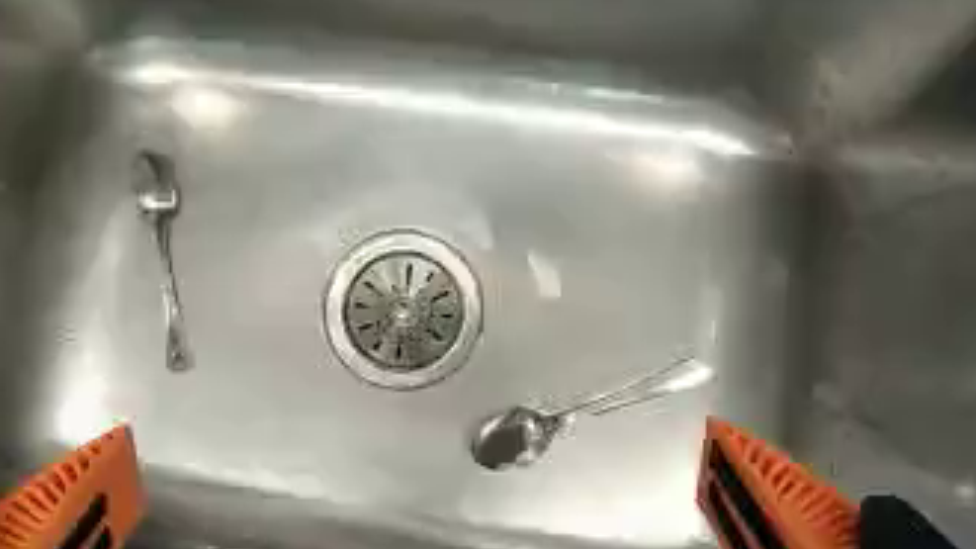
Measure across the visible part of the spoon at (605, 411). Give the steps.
Physical span ≈ 16.7 cm
Endpoints: (474, 449), (708, 382)
Span in pixels = √((708 - 474)² + (449 - 382)²) = 243 px
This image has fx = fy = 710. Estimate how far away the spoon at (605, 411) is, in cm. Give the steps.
Depth = focal length × physical span / span in pixels = 710 × 16.7 / 243 = 48.8 cm
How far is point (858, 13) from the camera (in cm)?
37.1
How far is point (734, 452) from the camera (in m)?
0.160
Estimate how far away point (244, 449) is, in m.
0.498
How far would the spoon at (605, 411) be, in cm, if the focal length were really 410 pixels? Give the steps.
Depth = focal length × physical span / span in pixels = 410 × 16.7 / 243 = 28.2 cm
